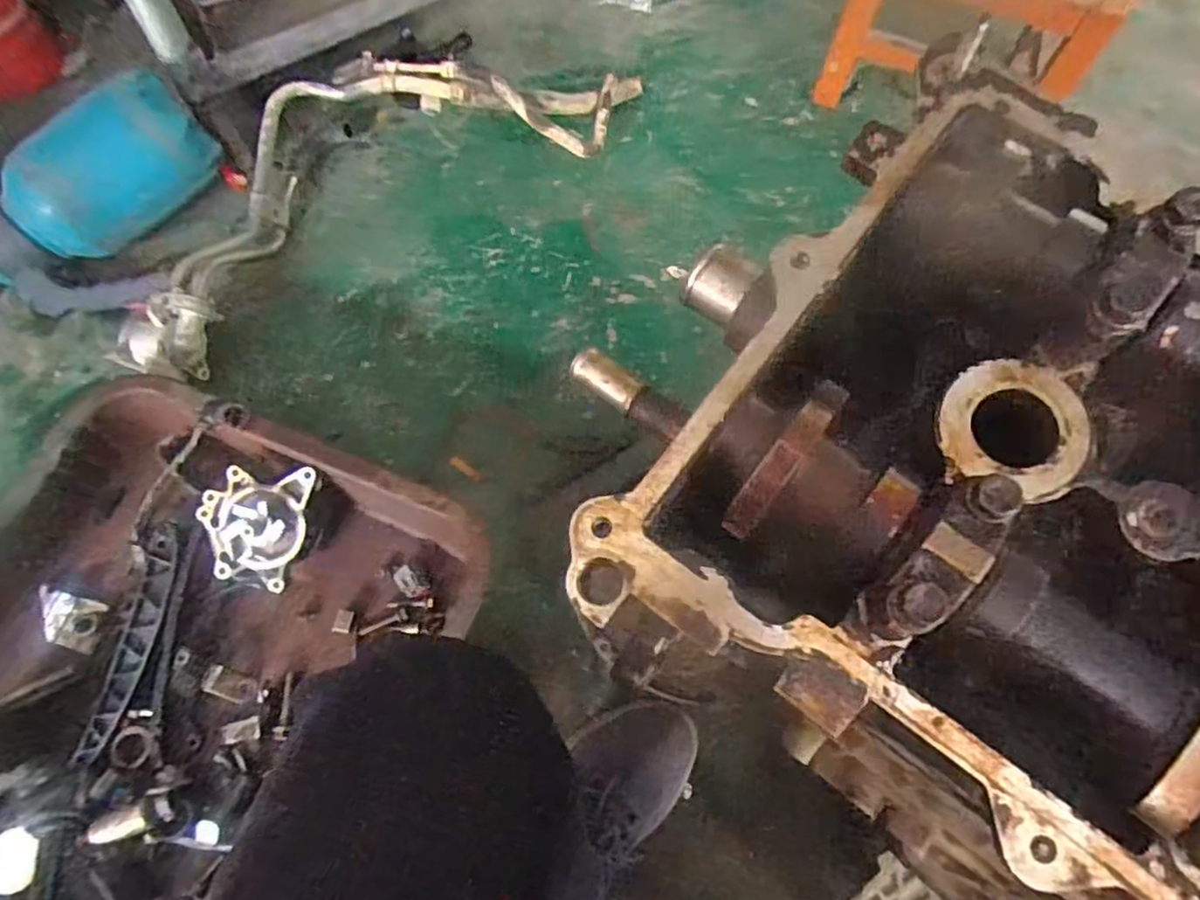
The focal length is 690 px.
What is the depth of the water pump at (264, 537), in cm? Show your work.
Opposite edges: (236, 464), (236, 579)
True size ≈ 10.8 cm
Size in pixels = 579 − 464 = 115 px
Depth = focal length × true size ÷ size in pixels = 690 × 10.8 ÷ 115 = 64.8 cm
